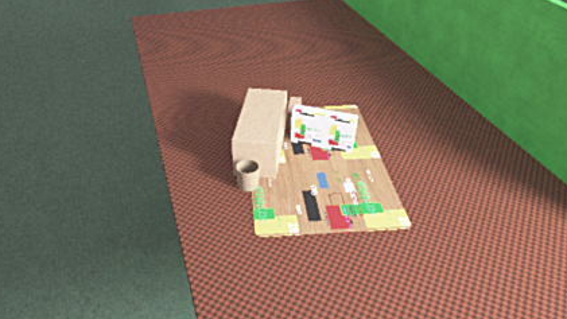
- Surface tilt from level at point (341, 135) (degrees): 90°
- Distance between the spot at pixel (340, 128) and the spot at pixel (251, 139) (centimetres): 22.8 cm
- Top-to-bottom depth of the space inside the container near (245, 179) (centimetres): 4.7 cm
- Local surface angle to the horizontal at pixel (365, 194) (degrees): 0°
